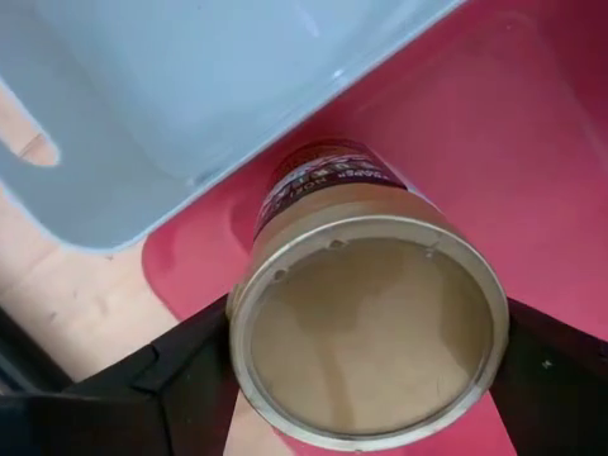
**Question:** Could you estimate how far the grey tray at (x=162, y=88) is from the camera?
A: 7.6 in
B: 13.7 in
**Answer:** A

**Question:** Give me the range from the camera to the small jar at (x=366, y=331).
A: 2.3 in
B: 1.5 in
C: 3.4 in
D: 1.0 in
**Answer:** C

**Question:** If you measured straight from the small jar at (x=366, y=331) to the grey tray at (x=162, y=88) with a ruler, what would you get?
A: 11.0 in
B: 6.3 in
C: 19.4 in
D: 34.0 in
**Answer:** B

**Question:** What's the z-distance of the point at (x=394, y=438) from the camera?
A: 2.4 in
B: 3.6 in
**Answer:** B

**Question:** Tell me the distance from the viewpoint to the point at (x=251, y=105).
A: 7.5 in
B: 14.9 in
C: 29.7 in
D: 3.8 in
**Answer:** A

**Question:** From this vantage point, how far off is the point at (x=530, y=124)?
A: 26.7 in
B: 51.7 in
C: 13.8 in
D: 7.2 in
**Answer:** D

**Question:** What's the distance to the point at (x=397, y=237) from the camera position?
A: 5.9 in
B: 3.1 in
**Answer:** B

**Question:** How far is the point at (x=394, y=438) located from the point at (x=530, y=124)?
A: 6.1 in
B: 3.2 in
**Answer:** A

